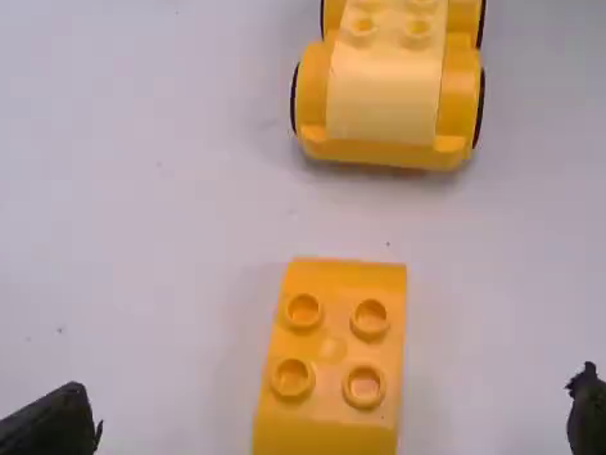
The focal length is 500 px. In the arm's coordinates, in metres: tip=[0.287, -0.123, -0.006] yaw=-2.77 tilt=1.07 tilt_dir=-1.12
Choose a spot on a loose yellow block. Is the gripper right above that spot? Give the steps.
Loose yellow block: pixel (325, 454)
Spot straight below the gripper: (342, 427)
Error right in the image ≈ -0.004 m
Error up in the image ≈ -0.004 m
Image right, in the arm's axes = (cos(yaw), sin(yaw)) = (cos(-2.77), sin(-2.77)) = (-0.932, -0.363)
Image up, in the arm's axes = (-sin(yaw), cos(yaw)) = (0.363, -0.932)
Move = error right · image right + error up · image up = -0.004 · (-0.932, -0.363) + (-0.004) · (0.363, -0.932) = (0.002, 0.005) m
New position = tip + move = (0.287, -0.123) + (0.002, 0.005) = (0.289, -0.118) m
Distance to move = √(0.002² + 0.005²) = 0.005 m
Lined up (within 0.02 m)? 0.005 < 0.02, so yes
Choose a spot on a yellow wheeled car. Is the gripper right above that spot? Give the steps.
Yellow wheeled car: pixel (383, 93)
Spot straight below the gripper: (342, 427)
Error right in the image ≈ 0.016 m
Error up in the image ≈ 0.087 m
Image right, in the arm's axes = (cos(yaw), sin(yaw)) = (cos(-2.77), sin(-2.77)) = (-0.932, -0.363)
Image up, in the arm's axes = (-sin(yaw), cos(yaw)) = (0.363, -0.932)
Move = error right · image right + error up · image up = 0.016 · (-0.932, -0.363) + 0.087 · (0.363, -0.932) = (0.017, -0.087) m
New position = tip + move = (0.287, -0.123) + (0.017, -0.087) = (0.304, -0.210) m
Distance to move = √(0.017² + (-0.087)²) = 0.089 m
Lined up (within 0.02 m)? 0.089 ≥ 0.02, so no
